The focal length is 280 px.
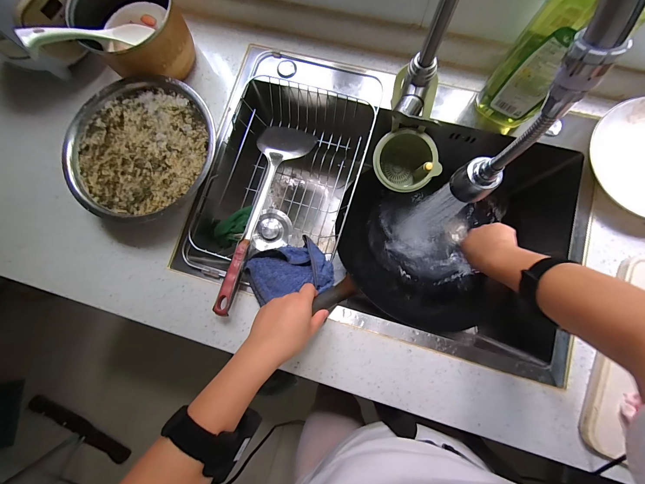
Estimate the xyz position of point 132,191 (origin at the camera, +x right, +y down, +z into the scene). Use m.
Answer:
(-0.298, -0.078, 0.439)

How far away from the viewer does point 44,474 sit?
1.02 metres

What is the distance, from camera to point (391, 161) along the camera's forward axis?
0.62 m

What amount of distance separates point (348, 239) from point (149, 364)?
126.6 centimetres

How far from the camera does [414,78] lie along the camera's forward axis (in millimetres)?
444

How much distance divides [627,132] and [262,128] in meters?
0.64

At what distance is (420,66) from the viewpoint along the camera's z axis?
42.6 cm

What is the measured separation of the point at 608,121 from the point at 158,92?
73.6cm

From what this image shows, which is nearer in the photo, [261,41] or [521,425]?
[521,425]

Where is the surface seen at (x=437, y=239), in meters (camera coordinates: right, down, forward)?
(0.254, -0.006, 0.622)

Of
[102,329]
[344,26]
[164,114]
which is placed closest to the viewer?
[164,114]

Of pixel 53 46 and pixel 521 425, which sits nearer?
pixel 521 425

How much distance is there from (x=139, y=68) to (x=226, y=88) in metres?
0.14

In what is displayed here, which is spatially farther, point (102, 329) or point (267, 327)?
point (102, 329)

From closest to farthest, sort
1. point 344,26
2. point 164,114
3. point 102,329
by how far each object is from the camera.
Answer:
point 164,114 → point 344,26 → point 102,329

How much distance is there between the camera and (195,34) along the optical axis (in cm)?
53.9

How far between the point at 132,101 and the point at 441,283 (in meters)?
0.68

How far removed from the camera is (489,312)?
0.60m

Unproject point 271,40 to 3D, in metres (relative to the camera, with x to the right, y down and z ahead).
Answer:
(-0.096, -0.381, 0.531)

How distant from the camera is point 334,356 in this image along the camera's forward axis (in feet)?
1.43

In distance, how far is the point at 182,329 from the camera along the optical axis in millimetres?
452

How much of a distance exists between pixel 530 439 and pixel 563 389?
3.42 inches

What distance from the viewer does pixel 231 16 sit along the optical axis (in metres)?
0.54
